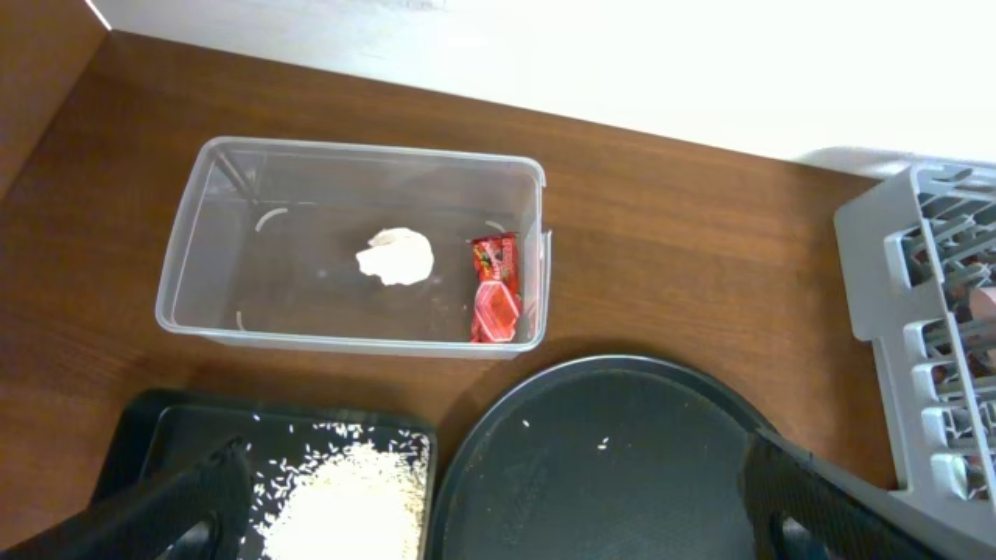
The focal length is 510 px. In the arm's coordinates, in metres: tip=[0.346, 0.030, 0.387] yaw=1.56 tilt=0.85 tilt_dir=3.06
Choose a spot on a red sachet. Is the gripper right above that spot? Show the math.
Red sachet: at (495, 249)
Where the gripper would land: (463, 483)
Offset right in the image ~ 0.024 m
Offset up in the image ~ 0.223 m
Image right, in the arm's axes = (cos(yaw), sin(yaw)) = (cos(1.56), sin(1.56)) = (0.011, 1.000)
Image up, in the arm's axes = (-sin(yaw), cos(yaw)) = (-1.000, 0.011)
Move = offset right * image right + offset up * image up = 0.024 * (0.011, 1.000) + 0.223 * (-1.000, 0.011) = (-0.223, 0.026) m
New position = tip + move = (0.346, 0.030) + (-0.223, 0.026) = (0.123, 0.056) m
Distance to move = sqrt((-0.223)**2 + 0.026**2) = 0.225 m
Lined up (within 0.02 m)? 0.225 >= 0.02, so no
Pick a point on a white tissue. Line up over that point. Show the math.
White tissue: at (396, 259)
Where the gripper would land: (463, 483)
Offset right in the image ~ -0.073 m
Offset up in the image ~ 0.202 m
Image right, in the arm's axes = (cos(yaw), sin(yaw)) = (cos(1.56), sin(1.56)) = (0.011, 1.000)
Image up, in the arm's axes = (-sin(yaw), cos(yaw)) = (-1.000, 0.011)
Move = offset right * image right + offset up * image up = -0.073 * (0.011, 1.000) + 0.202 * (-1.000, 0.011) = (-0.203, -0.071) m
New position = tip + move = (0.346, 0.030) + (-0.203, -0.071) = (0.143, -0.041) m
Distance to move = sqrt((-0.203)**2 + (-0.071)**2) = 0.215 m
Already lined up (within 0.02 m)? 0.215 >= 0.02, so no
